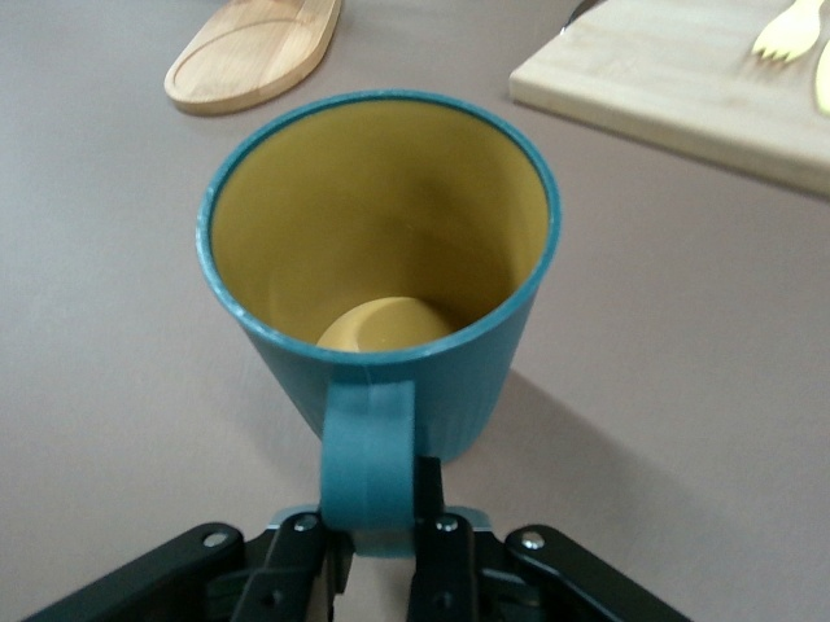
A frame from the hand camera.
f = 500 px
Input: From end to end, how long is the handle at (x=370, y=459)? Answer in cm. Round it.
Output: It's 3 cm long.
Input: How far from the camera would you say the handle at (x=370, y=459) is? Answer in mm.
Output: The depth is 94 mm.
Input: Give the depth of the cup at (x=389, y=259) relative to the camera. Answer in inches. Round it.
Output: Somewhere near 7 in.
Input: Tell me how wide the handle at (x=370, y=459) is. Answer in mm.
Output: It measures about 18 mm.
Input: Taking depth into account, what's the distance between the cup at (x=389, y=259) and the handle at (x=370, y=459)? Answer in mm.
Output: About 95 mm apart.
